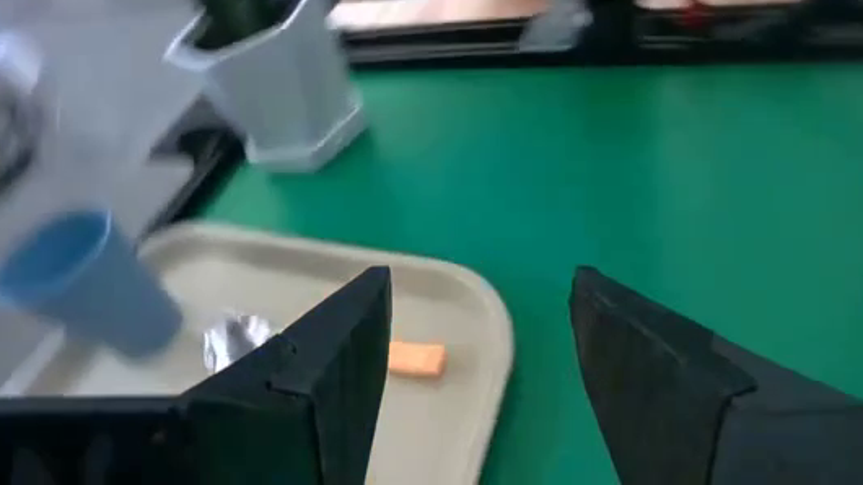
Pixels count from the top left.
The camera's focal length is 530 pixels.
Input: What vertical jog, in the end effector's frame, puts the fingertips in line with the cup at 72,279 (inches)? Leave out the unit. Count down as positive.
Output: 4.2
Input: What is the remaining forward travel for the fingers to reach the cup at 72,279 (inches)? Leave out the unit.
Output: 7.8
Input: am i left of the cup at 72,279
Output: No
